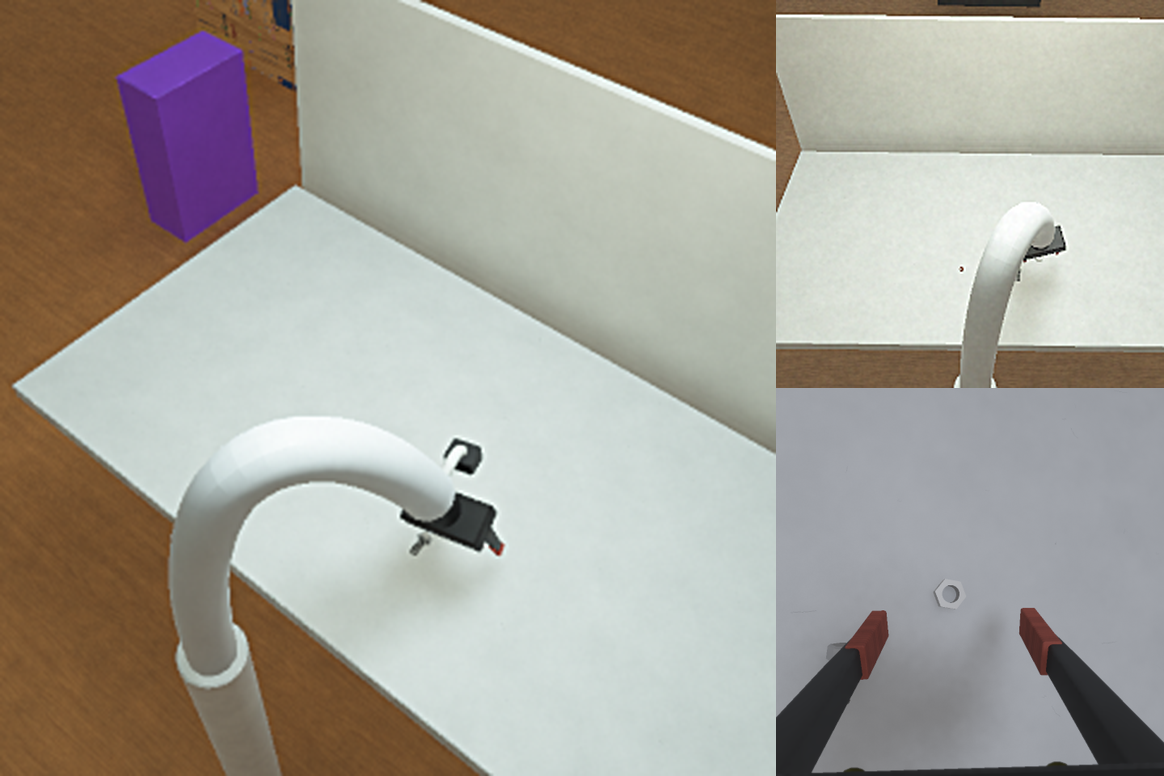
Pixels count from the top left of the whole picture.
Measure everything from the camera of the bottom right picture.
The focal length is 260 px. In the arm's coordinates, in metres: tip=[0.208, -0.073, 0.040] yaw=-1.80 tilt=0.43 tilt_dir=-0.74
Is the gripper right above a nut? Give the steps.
Nut: pixel (958, 592)
Where the gripper would land: (941, 619)
Offset right in the picture ≈ 0.011 m
Offset up in the picture ≈ 0.019 m
Picture right, in the arm's axes = (cos(yaw), sin(yaw)) = (cos(-1.80), sin(-1.80)) = (-0.227, -0.974)
Picture up, in the arm's axes = (-sin(yaw), cos(yaw)) = (0.974, -0.227)
Move = offset right × picture right + offset up × picture up = 0.011 × (-0.227, -0.974) + 0.019 × (0.974, -0.227) = (0.016, -0.015) m
Target = tip + move = (0.208, -0.073) + (0.016, -0.015) = (0.224, -0.088) m
Length of the move = √(0.016² + (-0.015)²) = 0.022 m
Lined up (within 0.02 m)? 0.022 ≥ 0.02, so no
